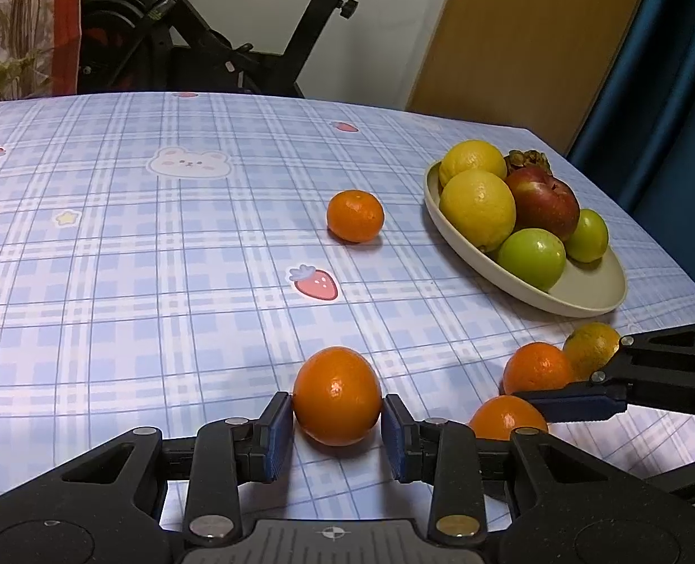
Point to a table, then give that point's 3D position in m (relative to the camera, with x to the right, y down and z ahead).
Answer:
[118, 261], at (-0.126, -0.013, 0.207)

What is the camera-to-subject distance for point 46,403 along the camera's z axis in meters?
0.139

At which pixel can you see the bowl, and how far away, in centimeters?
[594,294], 30.4 centimeters

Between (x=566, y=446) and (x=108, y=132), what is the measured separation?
1.263 feet

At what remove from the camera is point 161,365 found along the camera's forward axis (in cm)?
17.1

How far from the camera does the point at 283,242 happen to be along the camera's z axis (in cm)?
25.5

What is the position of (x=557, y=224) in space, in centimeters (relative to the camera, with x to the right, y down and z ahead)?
(15.9, -4.5, 28.7)

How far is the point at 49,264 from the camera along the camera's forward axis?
7.52 inches

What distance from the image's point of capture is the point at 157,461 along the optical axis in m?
0.082

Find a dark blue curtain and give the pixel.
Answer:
(689,94)

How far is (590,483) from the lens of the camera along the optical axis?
0.062 meters

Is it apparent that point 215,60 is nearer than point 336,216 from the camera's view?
No

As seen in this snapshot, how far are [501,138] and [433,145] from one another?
0.180 metres

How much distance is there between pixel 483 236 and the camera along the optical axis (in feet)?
0.879

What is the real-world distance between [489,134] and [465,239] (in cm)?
37.1

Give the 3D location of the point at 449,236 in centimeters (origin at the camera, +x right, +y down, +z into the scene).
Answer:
(6.8, -3.1, 27.2)

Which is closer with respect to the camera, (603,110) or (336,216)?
(336,216)

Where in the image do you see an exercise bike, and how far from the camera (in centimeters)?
[207,38], 74.7 centimeters

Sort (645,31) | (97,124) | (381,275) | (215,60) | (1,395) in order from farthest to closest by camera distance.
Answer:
(215,60) → (645,31) → (97,124) → (381,275) → (1,395)

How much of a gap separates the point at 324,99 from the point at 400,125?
93.1 centimetres

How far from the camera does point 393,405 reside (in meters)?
0.134

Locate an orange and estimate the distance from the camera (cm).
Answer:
[337, 396], 14.1 cm
